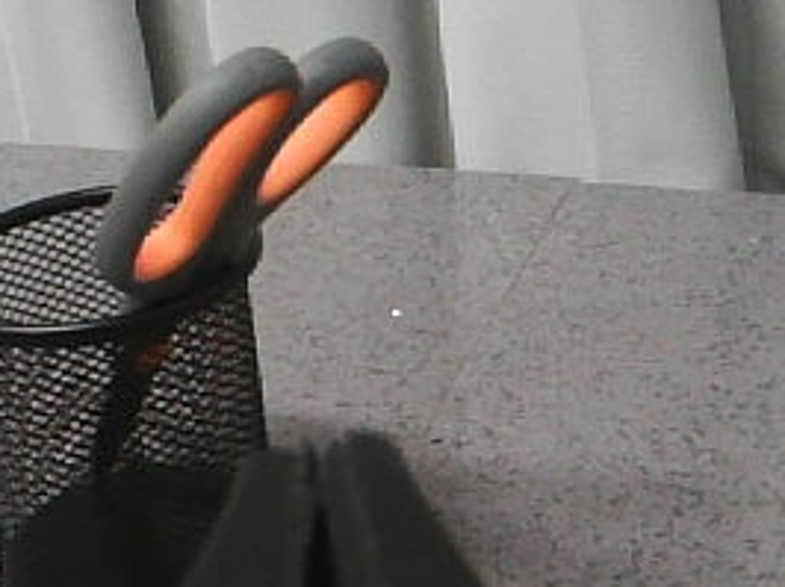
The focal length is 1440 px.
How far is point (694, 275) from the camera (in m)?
0.54
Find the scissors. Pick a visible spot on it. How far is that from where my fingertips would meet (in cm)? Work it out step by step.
Where the fingertips would meet: pixel (332, 550), depth ≈ 11.7 cm
Scissors: pixel (258, 128), depth ≈ 31.4 cm
Forward = object depth − fingertip depth = 31.4 − 11.7 = 19.7 cm
Right of the fingertips ≈ -1.5 cm
Down from the fingertips ≈ -3.8 cm
Straight-line distance = √(forward² + right² + down²) = √(19.7² + (-1.5)² + (-3.8)²) = 20.1 cm
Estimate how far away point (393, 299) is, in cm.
54.9
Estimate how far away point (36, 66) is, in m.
0.74
